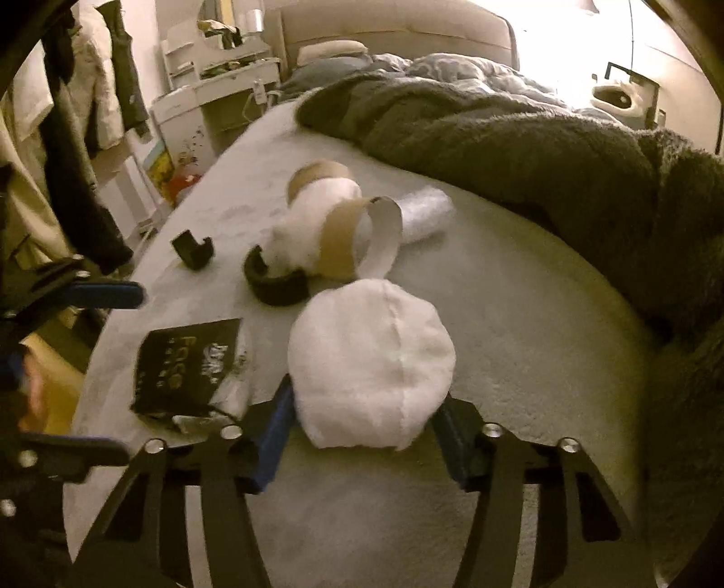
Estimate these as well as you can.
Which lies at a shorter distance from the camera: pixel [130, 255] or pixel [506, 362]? pixel [506, 362]
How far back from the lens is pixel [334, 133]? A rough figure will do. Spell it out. three hundred seventy-six millimetres
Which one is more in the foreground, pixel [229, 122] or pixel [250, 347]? pixel [250, 347]
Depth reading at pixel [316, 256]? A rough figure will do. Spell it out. one hundred fifty-one millimetres
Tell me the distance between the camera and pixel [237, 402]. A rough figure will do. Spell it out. one hundred fourteen millimetres
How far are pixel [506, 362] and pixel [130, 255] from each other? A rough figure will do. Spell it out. eight hundred five millimetres
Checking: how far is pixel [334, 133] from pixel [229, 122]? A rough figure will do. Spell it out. one thousand four hundred fifty-eight millimetres
